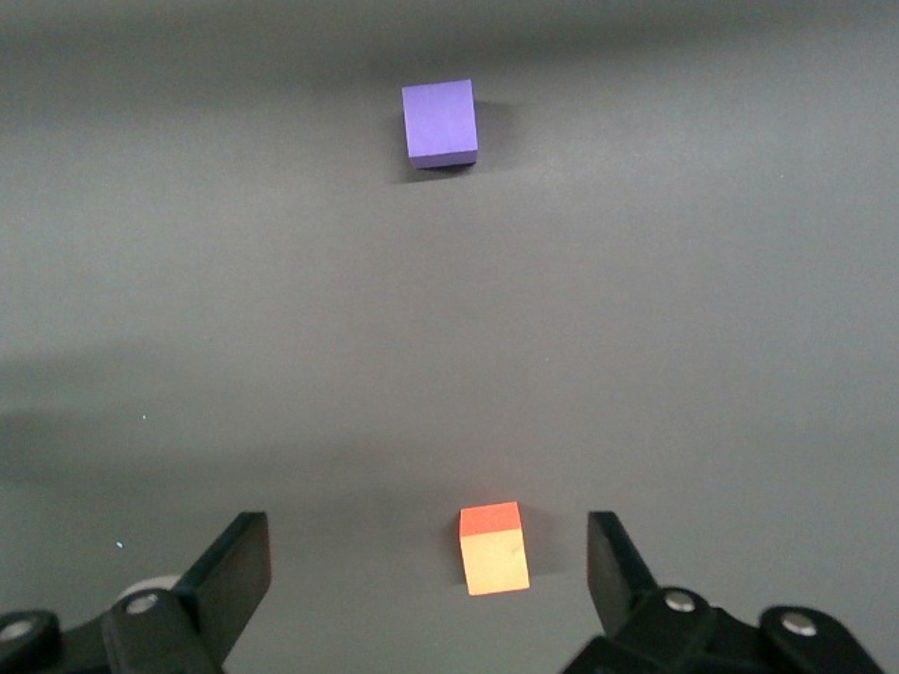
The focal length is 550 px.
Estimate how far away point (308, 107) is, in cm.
53.0
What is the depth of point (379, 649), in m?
0.612
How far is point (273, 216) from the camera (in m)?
0.546
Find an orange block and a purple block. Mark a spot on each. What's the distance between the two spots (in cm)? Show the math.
Orange block: at (493, 549), depth ≈ 53.4 cm
Purple block: at (440, 124), depth ≈ 48.2 cm
Offset across the image ≈ 40.2 cm
Depth offset = 53.4 − 48.2 = 5.2 cm
Straight-line distance = √(offset across the image² + depth offset²) = √(40.2² + 5.2²) = 40.5 cm
